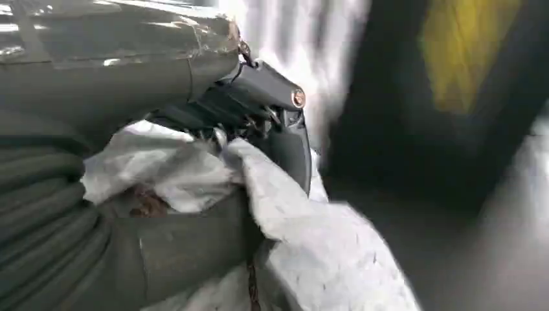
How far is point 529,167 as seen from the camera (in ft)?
0.625

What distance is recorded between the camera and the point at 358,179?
0.237 meters

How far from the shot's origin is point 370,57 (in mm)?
202

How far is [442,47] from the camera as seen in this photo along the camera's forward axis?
18.3 centimetres

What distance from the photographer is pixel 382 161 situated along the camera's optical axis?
0.225m

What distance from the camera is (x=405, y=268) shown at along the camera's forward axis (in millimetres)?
219

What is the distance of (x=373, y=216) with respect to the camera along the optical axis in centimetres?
24.2

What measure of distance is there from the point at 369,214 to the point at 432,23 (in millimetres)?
151

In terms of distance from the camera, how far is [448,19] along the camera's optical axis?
17.7 cm

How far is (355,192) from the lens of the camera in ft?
0.794

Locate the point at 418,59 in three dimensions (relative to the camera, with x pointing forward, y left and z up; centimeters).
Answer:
(19.1, -9.9, 6.7)

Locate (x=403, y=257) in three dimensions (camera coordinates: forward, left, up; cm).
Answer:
(22.8, -10.6, -8.2)

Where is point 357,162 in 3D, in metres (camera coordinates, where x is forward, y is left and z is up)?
(0.233, -0.070, -0.005)
